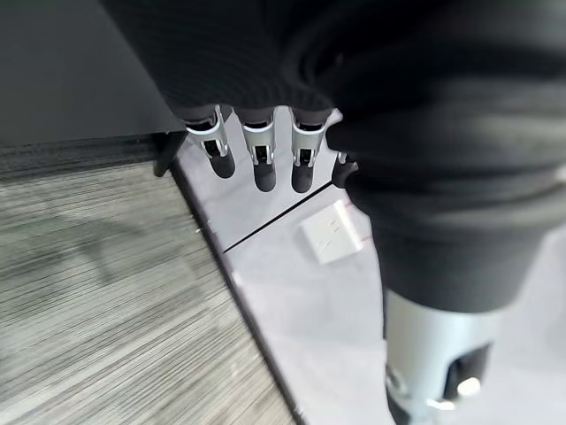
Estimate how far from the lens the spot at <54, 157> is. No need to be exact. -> 0.55m
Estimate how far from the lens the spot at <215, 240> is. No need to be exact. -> 0.72m
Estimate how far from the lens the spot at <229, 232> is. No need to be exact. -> 0.69m
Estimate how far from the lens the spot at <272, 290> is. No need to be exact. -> 0.63m
